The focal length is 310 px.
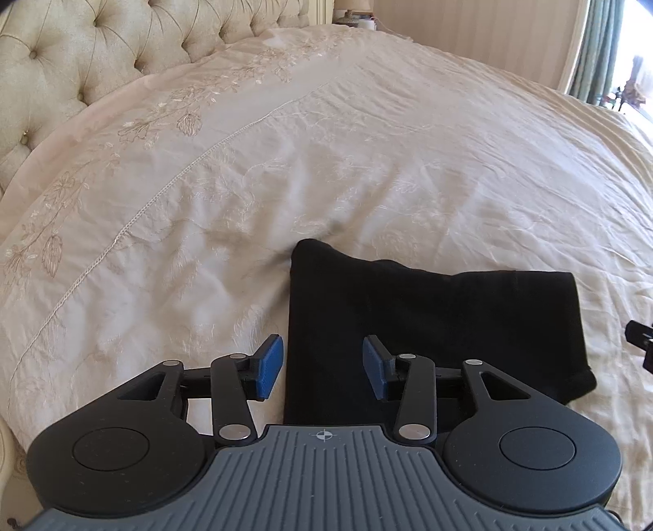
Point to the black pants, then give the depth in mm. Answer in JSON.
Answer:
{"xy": [429, 327], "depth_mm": 274}

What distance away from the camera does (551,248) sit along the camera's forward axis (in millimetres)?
348

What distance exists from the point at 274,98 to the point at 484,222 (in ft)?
1.374

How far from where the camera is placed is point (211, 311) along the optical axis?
0.965 ft

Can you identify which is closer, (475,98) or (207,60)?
(207,60)

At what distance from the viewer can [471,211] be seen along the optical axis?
38.2 cm

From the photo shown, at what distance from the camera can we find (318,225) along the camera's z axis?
0.359 m

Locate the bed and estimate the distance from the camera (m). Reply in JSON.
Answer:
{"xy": [367, 143], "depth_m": 0.481}

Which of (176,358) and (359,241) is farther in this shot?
(359,241)

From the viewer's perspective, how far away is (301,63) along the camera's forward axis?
585 millimetres

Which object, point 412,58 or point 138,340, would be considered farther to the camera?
point 412,58

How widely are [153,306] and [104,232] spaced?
11.6 cm

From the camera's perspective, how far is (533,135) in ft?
1.931

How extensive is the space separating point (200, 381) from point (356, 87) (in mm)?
708

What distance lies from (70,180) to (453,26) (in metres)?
2.366

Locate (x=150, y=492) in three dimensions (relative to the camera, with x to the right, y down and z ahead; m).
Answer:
(-0.032, 0.041, 0.038)

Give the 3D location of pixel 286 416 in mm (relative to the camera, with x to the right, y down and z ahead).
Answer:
(-31, 118, 227)

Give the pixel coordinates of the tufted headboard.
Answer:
(82, 57)

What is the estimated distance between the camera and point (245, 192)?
0.377 meters

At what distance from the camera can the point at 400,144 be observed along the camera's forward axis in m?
0.487
